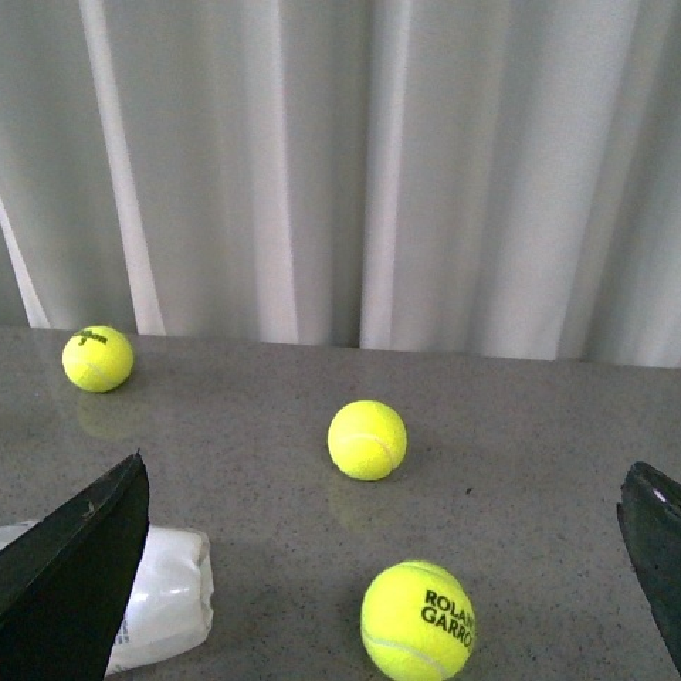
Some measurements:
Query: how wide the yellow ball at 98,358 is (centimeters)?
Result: 6.8 centimeters.
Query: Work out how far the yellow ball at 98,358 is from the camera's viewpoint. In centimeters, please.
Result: 57.2 centimeters.
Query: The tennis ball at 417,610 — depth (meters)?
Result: 0.309 meters.
